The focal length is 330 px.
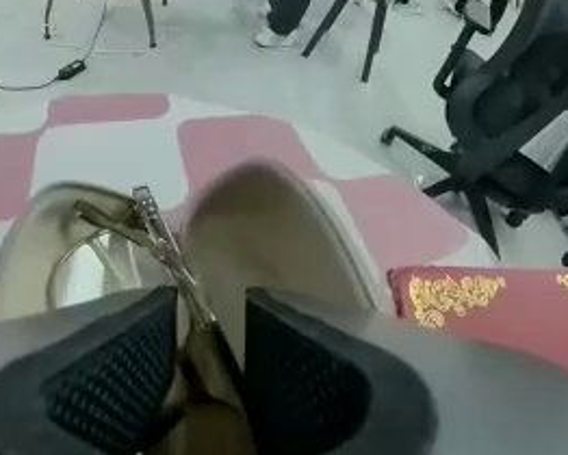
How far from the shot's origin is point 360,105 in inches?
57.94

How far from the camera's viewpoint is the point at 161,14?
1428mm

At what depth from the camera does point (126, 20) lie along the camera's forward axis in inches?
51.70

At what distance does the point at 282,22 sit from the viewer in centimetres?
143.2

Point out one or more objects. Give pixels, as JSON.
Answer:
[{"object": "red book", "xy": [519, 317]}, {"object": "case", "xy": [55, 263]}]

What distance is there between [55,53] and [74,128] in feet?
4.605

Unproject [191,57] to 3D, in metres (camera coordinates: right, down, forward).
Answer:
(-0.406, -0.767, 1.300)

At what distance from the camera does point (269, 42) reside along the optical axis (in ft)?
4.921

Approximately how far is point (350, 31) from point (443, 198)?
1.318 metres

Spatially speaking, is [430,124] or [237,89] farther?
[430,124]

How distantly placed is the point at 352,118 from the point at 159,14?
1.186m

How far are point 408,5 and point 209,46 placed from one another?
2.301 meters

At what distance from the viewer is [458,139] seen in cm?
86.9

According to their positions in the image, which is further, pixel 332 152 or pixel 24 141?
pixel 332 152

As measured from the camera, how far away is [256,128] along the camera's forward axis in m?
0.222

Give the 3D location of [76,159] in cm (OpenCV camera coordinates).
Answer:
(-12.2, -3.5, 16.5)

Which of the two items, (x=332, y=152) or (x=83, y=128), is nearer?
(x=83, y=128)

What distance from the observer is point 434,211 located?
0.224 m
